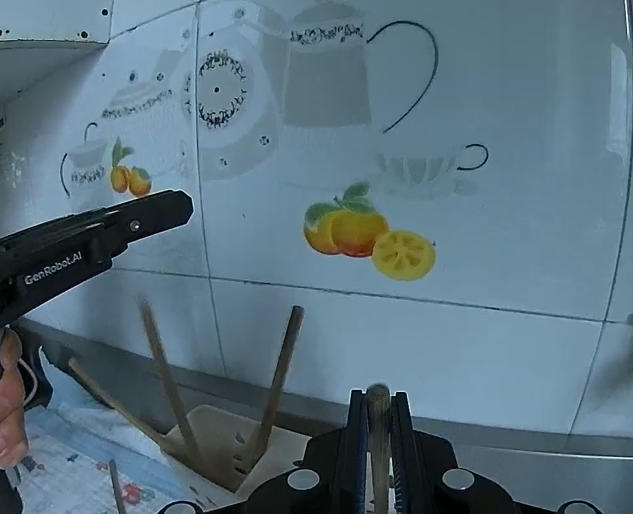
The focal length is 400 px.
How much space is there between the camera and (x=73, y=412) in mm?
471

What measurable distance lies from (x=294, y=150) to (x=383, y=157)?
0.067 m

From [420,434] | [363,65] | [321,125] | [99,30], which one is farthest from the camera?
[99,30]

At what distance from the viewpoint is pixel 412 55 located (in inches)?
9.35

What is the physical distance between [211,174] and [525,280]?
0.849ft

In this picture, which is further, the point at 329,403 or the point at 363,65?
the point at 329,403

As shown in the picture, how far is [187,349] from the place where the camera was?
0.398 metres

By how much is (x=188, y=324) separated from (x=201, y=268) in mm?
68

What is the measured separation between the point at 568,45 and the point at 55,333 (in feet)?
2.271

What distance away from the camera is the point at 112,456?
40.6cm

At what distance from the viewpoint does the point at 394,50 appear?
24.1 centimetres

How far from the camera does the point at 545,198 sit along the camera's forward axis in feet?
0.748

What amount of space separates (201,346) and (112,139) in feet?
0.766

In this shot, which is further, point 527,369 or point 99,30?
point 99,30

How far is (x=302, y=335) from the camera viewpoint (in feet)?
1.092

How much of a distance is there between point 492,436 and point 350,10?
0.347m

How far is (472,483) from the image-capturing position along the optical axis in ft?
0.223

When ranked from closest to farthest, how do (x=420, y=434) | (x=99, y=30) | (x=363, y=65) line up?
(x=420, y=434), (x=363, y=65), (x=99, y=30)

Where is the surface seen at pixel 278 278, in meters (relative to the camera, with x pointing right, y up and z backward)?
(-0.032, -0.017, -0.326)

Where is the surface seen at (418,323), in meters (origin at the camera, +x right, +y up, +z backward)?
(0.076, -0.050, -0.289)

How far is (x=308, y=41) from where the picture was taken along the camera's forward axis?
0.261 metres

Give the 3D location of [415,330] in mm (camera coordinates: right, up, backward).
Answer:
(74, -55, -292)

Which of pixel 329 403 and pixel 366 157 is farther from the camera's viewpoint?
pixel 329 403
